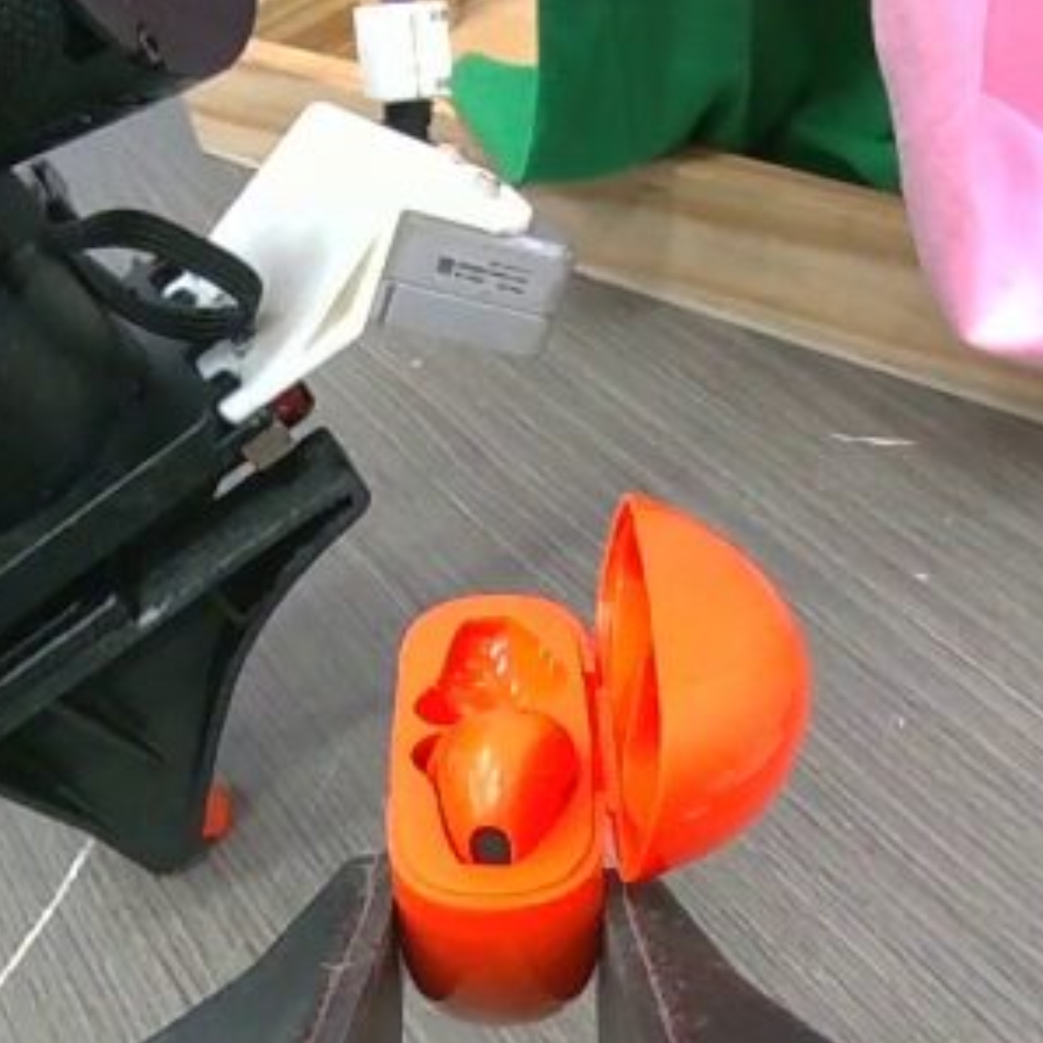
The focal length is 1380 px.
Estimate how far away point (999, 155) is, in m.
0.325
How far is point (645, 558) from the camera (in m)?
0.127
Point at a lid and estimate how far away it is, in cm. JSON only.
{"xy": [698, 642], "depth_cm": 12.1}
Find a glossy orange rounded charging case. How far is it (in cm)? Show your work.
Pixel: (558, 750)
Opposite edges: (399, 904), (748, 561)
Size in the image = √((748 − 399)² + (904 − 561)²) = 489 px
Actual size ≈ 4.5 cm
Depth = focal length × actual size ÷ size in the image = 1380 × 4.5 ÷ 489 = 12.7 cm
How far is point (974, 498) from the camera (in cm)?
39.3
